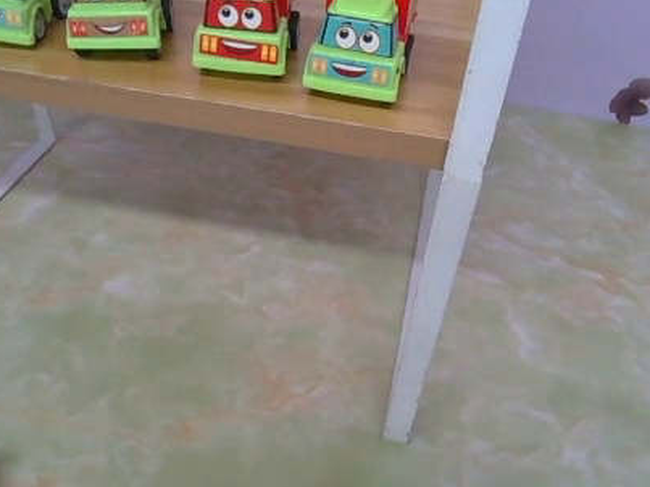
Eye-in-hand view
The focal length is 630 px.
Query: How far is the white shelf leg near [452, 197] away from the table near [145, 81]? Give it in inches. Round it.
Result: about 4 inches
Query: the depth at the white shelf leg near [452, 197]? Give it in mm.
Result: about 198 millimeters
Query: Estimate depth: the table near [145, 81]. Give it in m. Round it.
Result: about 0.21 meters
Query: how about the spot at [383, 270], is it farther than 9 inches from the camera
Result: yep
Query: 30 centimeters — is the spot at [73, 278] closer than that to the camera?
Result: nope
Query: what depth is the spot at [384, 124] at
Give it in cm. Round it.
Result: about 20 centimeters
